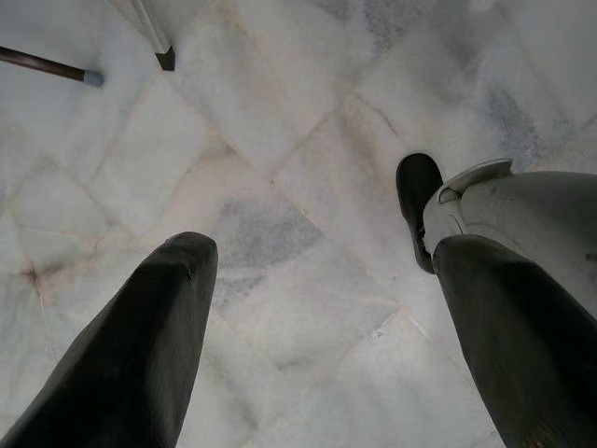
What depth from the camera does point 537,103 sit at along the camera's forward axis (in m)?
0.558

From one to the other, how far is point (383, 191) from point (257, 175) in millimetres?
206

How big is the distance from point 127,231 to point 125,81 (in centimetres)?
25.7

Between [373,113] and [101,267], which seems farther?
[101,267]

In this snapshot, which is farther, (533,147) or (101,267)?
(101,267)

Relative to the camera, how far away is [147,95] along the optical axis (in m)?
0.633

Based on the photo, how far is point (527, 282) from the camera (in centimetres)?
6.9

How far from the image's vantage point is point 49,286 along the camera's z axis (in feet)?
2.384

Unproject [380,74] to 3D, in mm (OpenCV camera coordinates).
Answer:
(120, -229, 580)

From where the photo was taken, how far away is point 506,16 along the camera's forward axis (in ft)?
1.788

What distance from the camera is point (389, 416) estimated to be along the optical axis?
0.658 m

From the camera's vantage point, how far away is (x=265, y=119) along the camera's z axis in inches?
24.20

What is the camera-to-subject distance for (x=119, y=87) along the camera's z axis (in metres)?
0.638

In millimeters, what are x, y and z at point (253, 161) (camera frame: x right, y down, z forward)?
(-79, -104, 628)

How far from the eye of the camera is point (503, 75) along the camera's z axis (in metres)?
0.558

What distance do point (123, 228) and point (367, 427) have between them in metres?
0.556

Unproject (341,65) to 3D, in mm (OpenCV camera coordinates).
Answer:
(62, -244, 586)

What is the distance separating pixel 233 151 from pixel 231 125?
0.042 metres

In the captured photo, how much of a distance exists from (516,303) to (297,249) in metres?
0.576

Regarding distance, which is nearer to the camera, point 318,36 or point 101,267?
point 318,36

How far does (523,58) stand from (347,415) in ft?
2.092
